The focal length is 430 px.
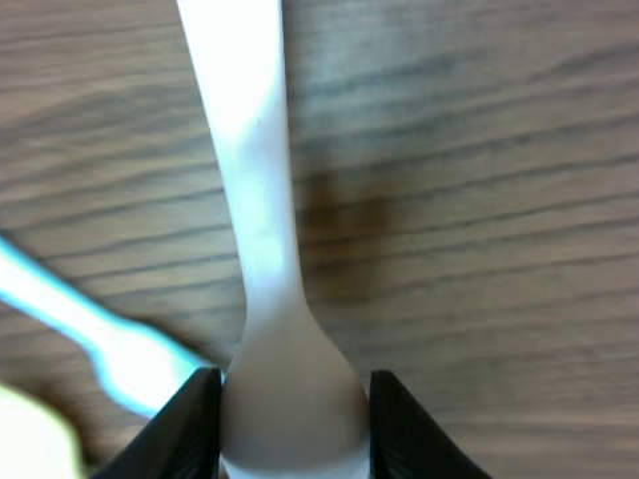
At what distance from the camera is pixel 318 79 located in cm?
13.3

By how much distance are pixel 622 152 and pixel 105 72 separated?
162 millimetres

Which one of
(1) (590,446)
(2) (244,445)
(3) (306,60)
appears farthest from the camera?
(1) (590,446)

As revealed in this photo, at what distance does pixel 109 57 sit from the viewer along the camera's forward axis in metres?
0.132

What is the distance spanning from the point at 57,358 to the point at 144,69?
107 mm

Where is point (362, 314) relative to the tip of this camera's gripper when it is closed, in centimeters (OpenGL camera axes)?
(2.1, 0.9, -5.2)

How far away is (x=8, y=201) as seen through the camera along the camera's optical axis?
141 millimetres

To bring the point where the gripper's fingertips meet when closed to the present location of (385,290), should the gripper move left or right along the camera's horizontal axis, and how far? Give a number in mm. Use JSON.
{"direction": "right", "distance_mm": 28}

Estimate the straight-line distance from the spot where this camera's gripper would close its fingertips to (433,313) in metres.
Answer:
0.068

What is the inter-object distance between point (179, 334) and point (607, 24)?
0.541ft

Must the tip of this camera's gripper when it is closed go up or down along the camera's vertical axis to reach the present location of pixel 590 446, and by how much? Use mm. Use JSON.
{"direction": "down", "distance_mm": 37}

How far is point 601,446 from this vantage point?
154 millimetres

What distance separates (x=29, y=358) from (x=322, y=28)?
6.04 inches

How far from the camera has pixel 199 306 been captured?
0.147 m

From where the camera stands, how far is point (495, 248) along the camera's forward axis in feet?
0.465

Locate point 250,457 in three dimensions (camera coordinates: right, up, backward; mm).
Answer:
(-14, -43, -84)

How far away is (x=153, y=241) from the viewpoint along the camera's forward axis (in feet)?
0.468

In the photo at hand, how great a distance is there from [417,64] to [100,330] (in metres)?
0.136

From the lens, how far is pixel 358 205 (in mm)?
140

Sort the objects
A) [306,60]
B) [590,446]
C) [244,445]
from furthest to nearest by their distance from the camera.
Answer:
1. [590,446]
2. [306,60]
3. [244,445]

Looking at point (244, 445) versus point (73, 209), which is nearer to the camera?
point (244, 445)

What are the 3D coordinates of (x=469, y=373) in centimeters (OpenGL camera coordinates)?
(5.0, -4.5, -15.0)

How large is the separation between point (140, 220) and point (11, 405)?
3.01 inches

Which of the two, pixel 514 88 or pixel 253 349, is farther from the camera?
pixel 514 88

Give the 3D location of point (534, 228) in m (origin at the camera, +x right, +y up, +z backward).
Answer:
(0.068, 0.004, -0.141)

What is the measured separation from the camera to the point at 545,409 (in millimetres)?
152

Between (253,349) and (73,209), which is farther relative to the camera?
(73,209)
